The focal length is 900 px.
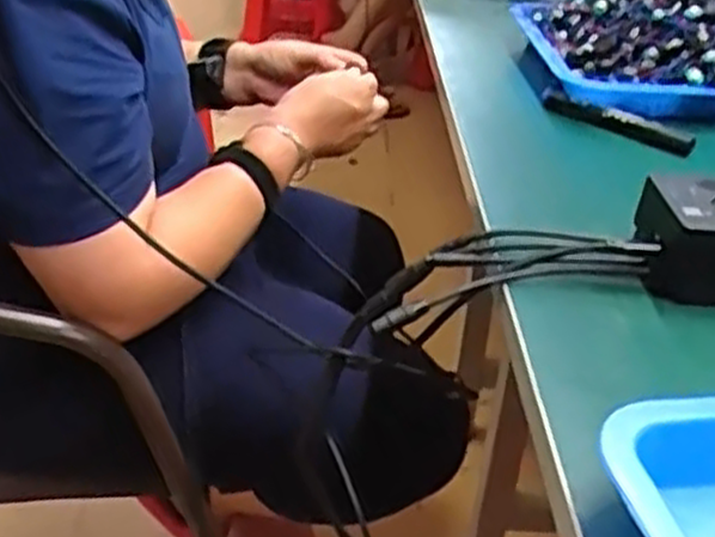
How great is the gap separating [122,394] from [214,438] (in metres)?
0.09

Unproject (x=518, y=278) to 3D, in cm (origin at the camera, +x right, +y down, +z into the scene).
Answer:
(9.2, 0.5, 52.7)

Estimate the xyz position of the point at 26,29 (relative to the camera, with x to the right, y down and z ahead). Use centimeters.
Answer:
(-22.6, -16.3, 60.2)

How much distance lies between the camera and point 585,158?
76.9 cm

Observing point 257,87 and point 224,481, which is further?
point 257,87

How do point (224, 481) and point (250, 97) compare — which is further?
point (250, 97)

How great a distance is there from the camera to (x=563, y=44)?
886 mm

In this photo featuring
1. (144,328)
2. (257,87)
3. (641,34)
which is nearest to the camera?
(144,328)

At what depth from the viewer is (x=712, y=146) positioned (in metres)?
0.74

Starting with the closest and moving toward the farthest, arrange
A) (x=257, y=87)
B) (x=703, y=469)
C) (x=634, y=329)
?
(x=703, y=469) < (x=634, y=329) < (x=257, y=87)

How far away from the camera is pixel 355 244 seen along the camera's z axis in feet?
3.77

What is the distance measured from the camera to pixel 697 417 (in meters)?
0.39

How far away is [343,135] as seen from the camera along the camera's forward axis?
0.86 metres

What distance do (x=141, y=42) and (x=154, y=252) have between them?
0.17 metres

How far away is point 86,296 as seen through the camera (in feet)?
2.38

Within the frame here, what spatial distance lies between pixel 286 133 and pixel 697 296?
1.342 ft

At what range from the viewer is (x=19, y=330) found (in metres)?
0.70

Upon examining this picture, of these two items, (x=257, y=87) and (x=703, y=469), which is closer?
(x=703, y=469)

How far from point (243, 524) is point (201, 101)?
0.54 metres

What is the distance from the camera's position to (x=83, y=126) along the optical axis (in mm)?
650

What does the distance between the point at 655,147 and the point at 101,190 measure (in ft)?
1.42

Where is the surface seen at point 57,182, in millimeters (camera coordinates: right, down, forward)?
(-218, -63, 643)

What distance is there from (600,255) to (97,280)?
1.285 feet
